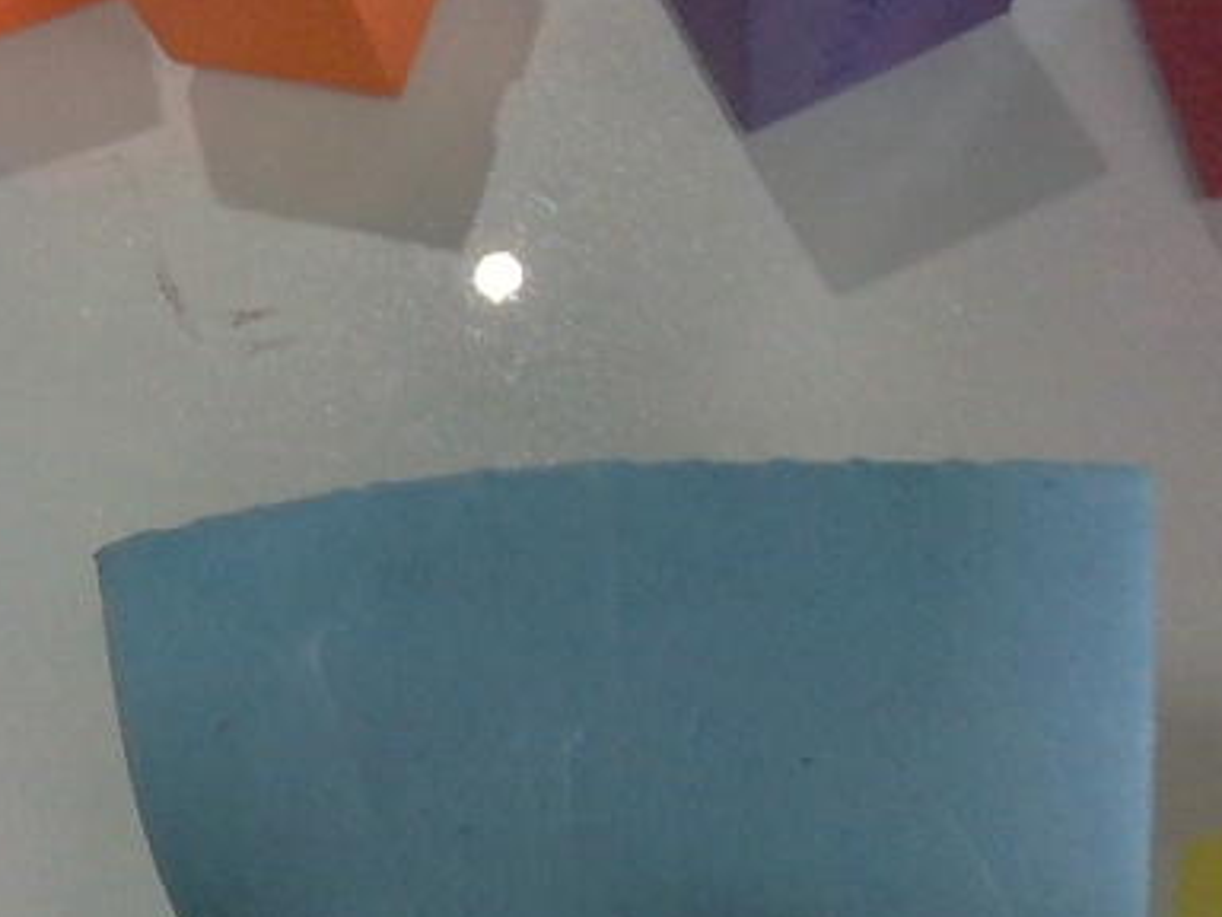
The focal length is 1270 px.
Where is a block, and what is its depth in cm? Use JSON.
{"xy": [660, 835], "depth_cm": 6.7}
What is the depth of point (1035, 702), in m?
0.064
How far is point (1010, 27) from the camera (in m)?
0.262
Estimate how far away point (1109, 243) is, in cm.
24.5
